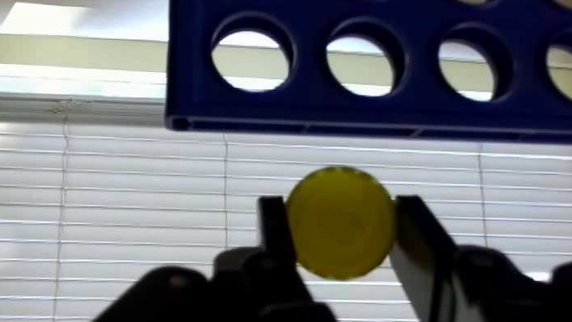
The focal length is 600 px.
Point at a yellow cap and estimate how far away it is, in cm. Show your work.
Position in the image: (339, 202)
Edge pixels: (329, 167), (356, 277)
Apparent size = sqrt((356 - 329)^2 + (277 - 167)^2) = 113 px
Actual size ≈ 2.9 cm
Distance from the camera = focal length * actual size / apparent size = 600 * 2.9 / 113 = 15.4 cm
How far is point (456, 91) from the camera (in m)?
0.181
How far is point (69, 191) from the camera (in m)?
0.706
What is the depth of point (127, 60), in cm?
77.2
